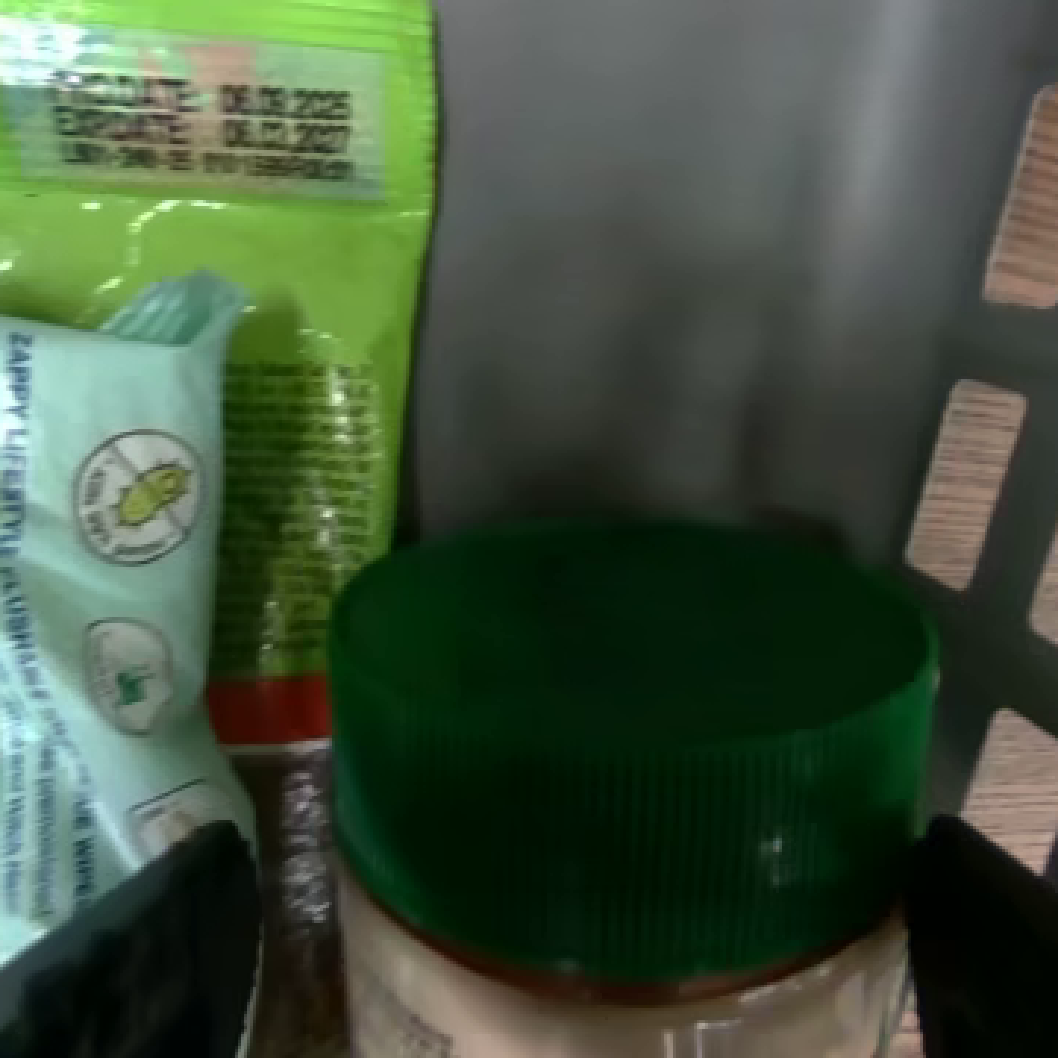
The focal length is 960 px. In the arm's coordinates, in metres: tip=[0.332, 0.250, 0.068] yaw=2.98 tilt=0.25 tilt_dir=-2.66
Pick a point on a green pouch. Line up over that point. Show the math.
Green pouch: at (7, 157)
Where the gripper would land: (577, 869)
Error right in the image: about -0.056 m
Error up in the image: about 0.069 m
Image right, in the arm's axes = (cos(yaw), sin(yaw)) = (cos(2.98), sin(2.98)) = (-0.987, 0.161)
Image up, in the arm's axes = (-sin(yaw), cos(yaw)) = (-0.161, -0.987)
Move = error right * image right + error up * image up = -0.056 * (-0.987, 0.161) + 0.069 * (-0.161, -0.987) = (0.044, -0.077) m
New position = tip + move = (0.332, 0.250) + (0.044, -0.077) = (0.376, 0.173) m
Length of the move = sqrt(0.044^2 + (-0.077)^2) = 0.089 m
Already lined up (within 0.02 m)? 0.089 >= 0.02, so no
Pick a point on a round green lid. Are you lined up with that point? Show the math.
Round green lid: at (633, 692)
Where the gripper would land: (577, 869)
Error right in the image: about 0.003 m
Error up in the image: about 0.024 m
Image right, in the arm's axes = (cos(yaw), sin(yaw)) = (cos(2.98), sin(2.98)) = (-0.987, 0.161)
Image up, in the arm's axes = (-sin(yaw), cos(yaw)) = (-0.161, -0.987)
Move = error right * image right + error up * image up = 0.003 * (-0.987, 0.161) + 0.024 * (-0.161, -0.987) = (-0.007, -0.023) m
New position = tip + move = (0.332, 0.250) + (-0.007, -0.023) = (0.325, 0.227) m
Length of the move = sqrt((-0.007)^2 + (-0.023)^2) = 0.024 m
Lined up (within 0.02 m)? 0.024 >= 0.02, so no
